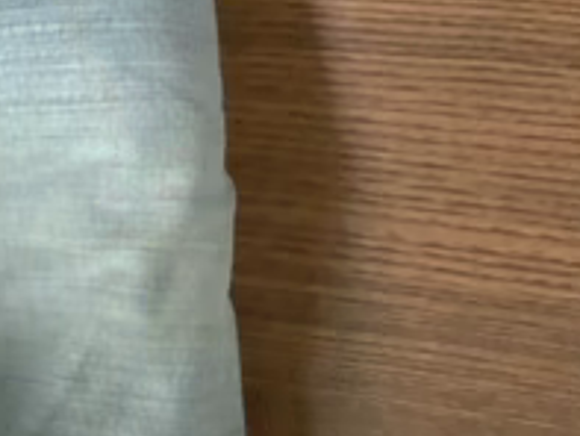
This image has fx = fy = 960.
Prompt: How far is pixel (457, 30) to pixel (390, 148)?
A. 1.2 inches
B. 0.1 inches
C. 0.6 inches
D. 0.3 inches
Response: A

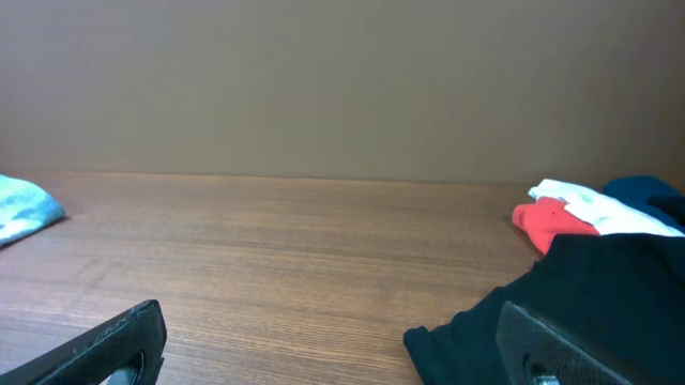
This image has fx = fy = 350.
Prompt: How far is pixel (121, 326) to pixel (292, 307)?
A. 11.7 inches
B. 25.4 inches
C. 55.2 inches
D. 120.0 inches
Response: A

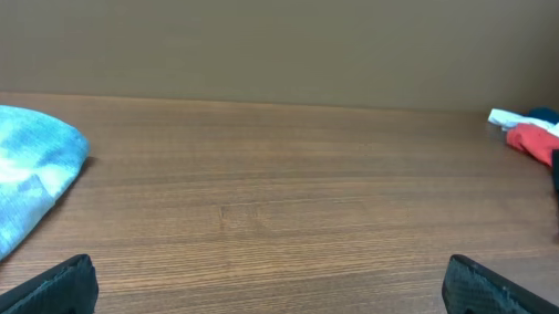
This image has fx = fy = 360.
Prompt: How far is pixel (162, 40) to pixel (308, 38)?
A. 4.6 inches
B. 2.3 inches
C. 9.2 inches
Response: C

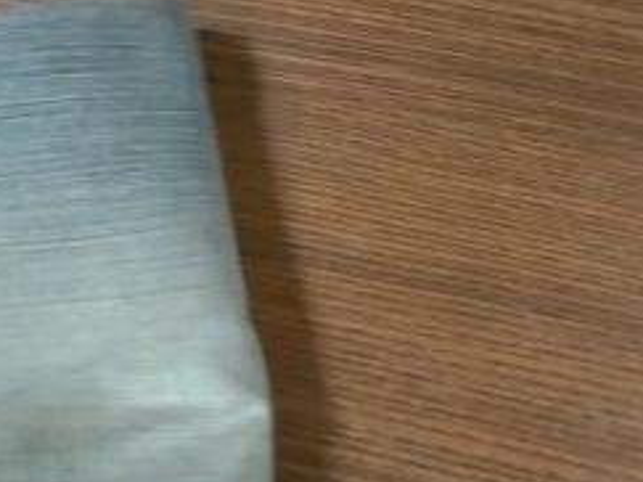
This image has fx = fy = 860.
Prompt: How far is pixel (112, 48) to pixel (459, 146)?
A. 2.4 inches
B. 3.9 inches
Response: B

